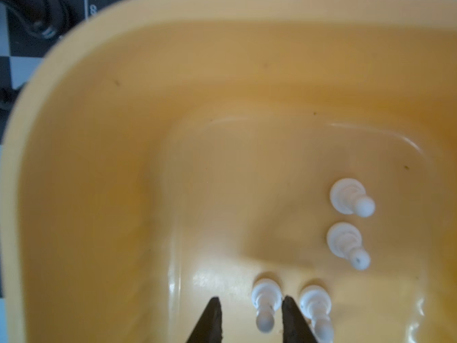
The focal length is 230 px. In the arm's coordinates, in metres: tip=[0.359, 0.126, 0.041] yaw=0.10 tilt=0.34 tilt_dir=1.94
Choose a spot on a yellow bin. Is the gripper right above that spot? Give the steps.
Yellow bin: pixel (304, 111)
Going straight down, the gripper lands at: (251, 276)
Offset right in the image ≈ 0.025 m
Offset up in the image ≈ 0.077 m
Image right, in the arm's axes = (cos(yaw), sin(yaw)) = (cos(0.10), sin(0.10)) = (0.995, 0.100)
Image up, in the arm's axes = (-sin(yaw), cos(yaw)) = (-0.100, 0.995)
Move = offset right × image right + offset up × image up = 0.025 × (0.995, 0.100) + 0.077 × (-0.100, 0.995) = (0.017, 0.079) m
Target = tip + move = (0.359, 0.126) + (0.017, 0.079) = (0.376, 0.205) m
Distance to move = √(0.017² + 0.079²) = 0.081 m
Lined up (within 0.02 m)? 0.081 ≥ 0.02, so no
